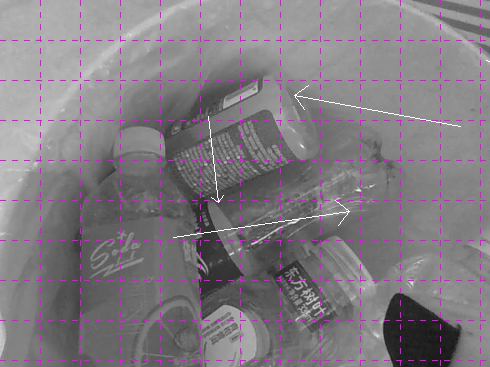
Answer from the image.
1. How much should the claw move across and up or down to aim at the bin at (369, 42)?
Right: 9.2cm, up: 4.5cm
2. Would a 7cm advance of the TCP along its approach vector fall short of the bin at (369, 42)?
Yes
